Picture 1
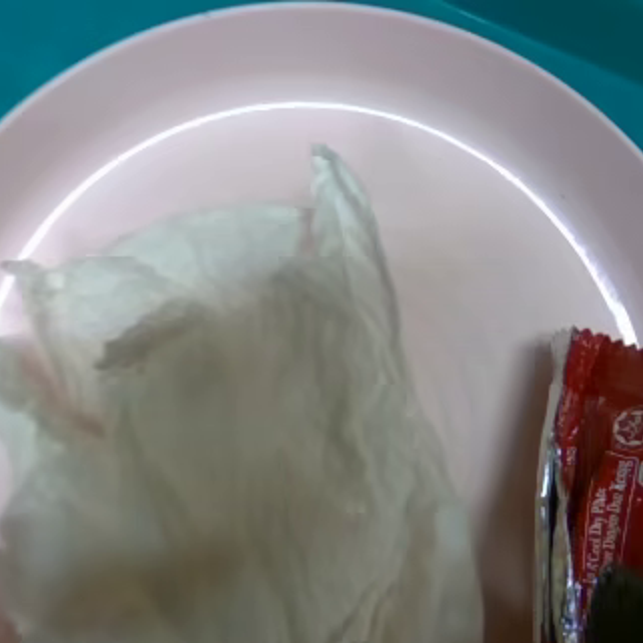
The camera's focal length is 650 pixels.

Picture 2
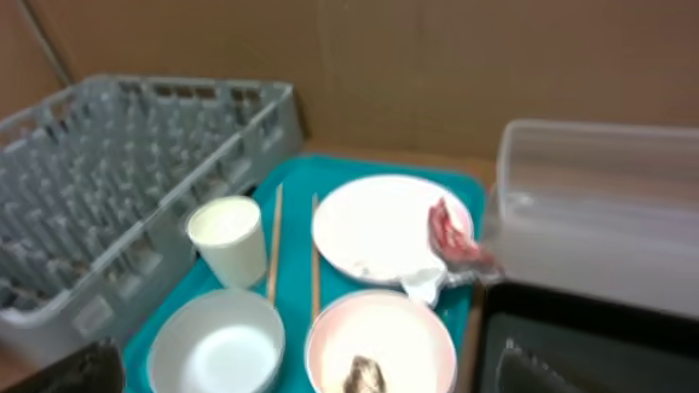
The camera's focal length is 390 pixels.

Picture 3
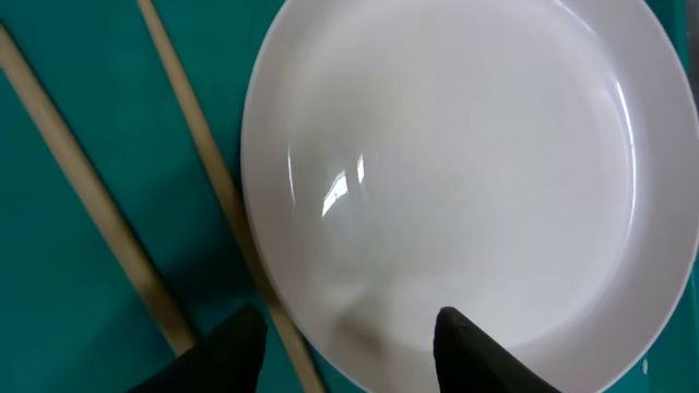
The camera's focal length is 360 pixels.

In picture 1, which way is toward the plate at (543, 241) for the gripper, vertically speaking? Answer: up
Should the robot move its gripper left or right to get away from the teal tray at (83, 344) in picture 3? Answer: right
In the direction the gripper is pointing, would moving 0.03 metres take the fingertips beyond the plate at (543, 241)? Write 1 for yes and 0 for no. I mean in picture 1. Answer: 0
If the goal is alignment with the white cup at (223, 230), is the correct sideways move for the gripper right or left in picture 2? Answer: left
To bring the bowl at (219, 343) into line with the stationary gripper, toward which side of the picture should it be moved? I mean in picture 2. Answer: right
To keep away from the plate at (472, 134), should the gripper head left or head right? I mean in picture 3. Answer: left
